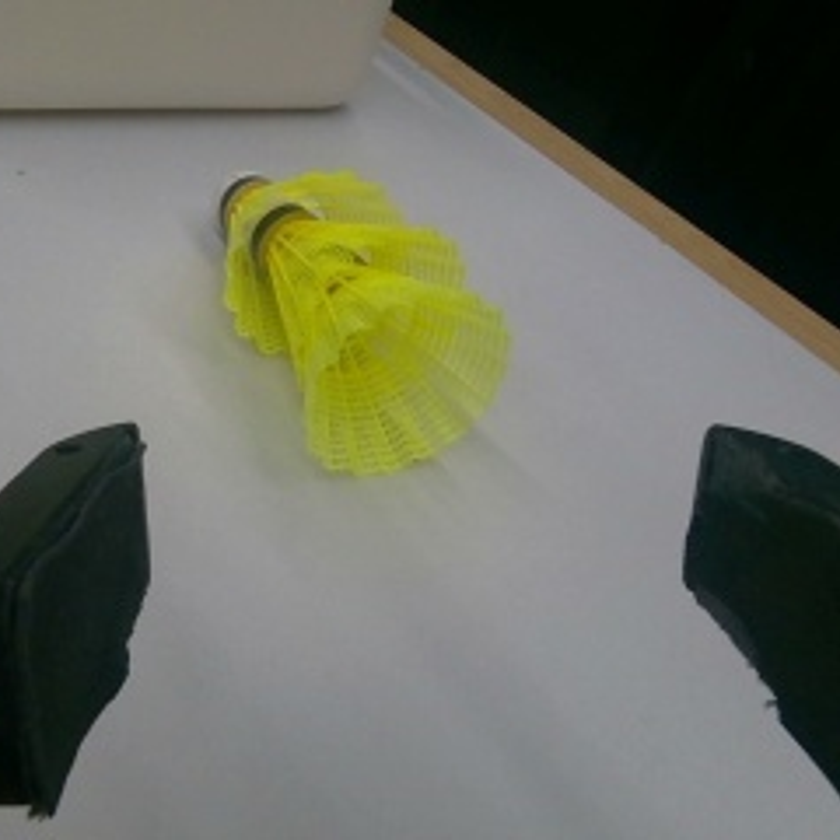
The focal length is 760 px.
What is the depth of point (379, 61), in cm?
47.3
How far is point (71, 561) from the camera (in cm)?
7.3
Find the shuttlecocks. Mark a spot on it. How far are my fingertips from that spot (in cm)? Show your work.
Where the fingertips would meet: at (412, 464), depth: about 11.2 cm
Shuttlecocks: at (365, 316), depth: about 20.9 cm
Forward = object depth - fingertip depth = 20.9 - 11.2 = 9.7 cm
Right of the fingertips: about -0.5 cm
Down from the fingertips: about -3.5 cm
Straight-line distance = sqrt(forward^2 + right^2 + down^2) = sqrt(9.7^2 + (-0.5)^2 + (-3.5)^2) = 10.3 cm
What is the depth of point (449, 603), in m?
0.21
